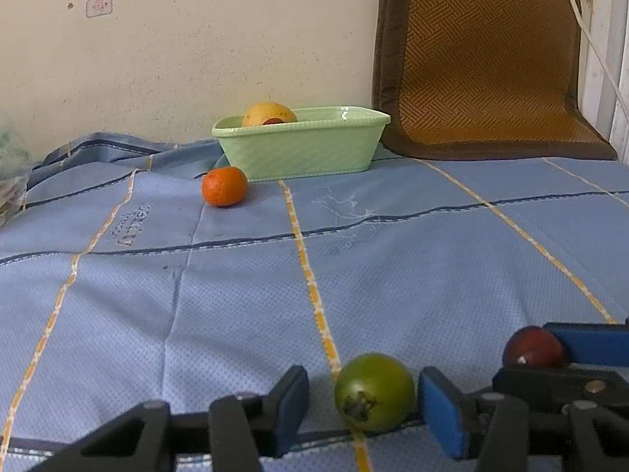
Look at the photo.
If the yellow fruit located at (266, 112) tows the green fruit located at (373, 389) behind it, which way is the pair heading in the image, left or right?
=> Left
If the green fruit located at (373, 389) is pushed straight away from the orange located at (225, 183), which way does the green fruit located at (373, 389) slide in the image, left or right?
=> Right
Scanning the photo from top to bottom, do you reach the orange located at (225, 183) after the green fruit located at (373, 389)?
=> No
